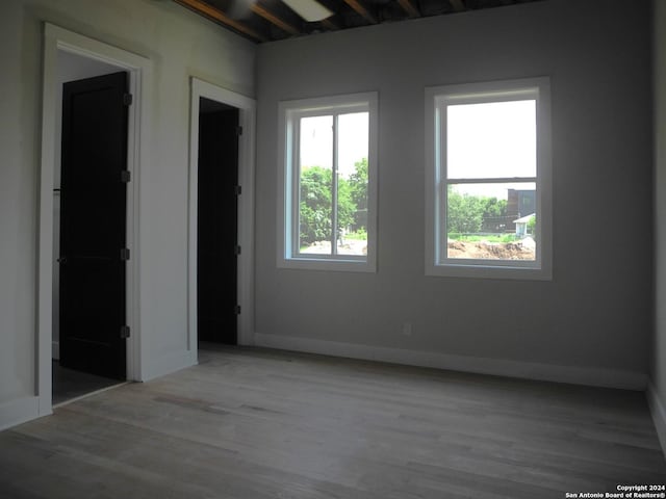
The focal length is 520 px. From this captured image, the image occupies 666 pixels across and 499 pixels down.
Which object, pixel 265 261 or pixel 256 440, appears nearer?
pixel 256 440

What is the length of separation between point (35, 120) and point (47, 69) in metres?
0.34

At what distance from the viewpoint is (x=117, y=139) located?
13.6 ft

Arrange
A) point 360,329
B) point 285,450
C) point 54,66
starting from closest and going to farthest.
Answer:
point 285,450
point 54,66
point 360,329

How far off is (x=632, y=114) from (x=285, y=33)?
324cm

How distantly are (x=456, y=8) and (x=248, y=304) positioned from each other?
3450mm

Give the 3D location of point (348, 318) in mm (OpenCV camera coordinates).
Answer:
(147, 672, 5090)

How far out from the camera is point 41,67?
334 centimetres

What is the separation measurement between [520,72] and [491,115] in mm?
416

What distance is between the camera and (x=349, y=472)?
2.63 meters

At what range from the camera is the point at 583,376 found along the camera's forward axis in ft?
13.8

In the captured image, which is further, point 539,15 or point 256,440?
point 539,15

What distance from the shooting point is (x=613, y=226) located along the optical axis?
4.11 meters

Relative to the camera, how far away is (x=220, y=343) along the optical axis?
5664 mm

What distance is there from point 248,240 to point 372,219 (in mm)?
1393

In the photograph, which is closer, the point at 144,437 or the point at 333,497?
the point at 333,497

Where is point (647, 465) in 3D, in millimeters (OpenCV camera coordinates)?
(1624, 1114, 2703)

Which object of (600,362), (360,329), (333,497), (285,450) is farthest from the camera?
(360,329)

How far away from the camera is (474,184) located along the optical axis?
464 centimetres

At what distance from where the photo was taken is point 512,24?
4418 mm

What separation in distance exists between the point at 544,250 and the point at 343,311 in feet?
6.29

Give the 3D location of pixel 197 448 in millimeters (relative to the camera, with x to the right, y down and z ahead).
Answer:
(-752, 1103, 2900)

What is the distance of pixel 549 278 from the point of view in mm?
4301
